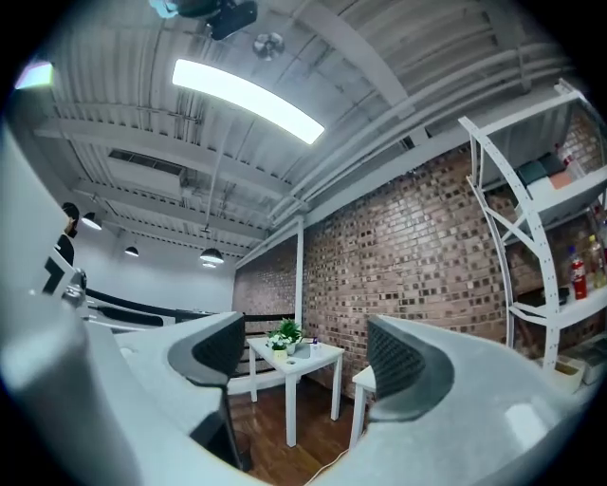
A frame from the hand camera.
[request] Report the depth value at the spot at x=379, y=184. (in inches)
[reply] About 56.5 inches
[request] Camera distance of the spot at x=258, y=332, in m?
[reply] About 1.650 metres
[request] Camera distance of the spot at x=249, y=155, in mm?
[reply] About 1719 millimetres
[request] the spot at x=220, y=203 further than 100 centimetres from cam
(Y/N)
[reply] Y
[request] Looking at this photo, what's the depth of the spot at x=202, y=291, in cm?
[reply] About 434.9 centimetres
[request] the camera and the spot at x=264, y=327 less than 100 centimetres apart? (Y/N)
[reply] N
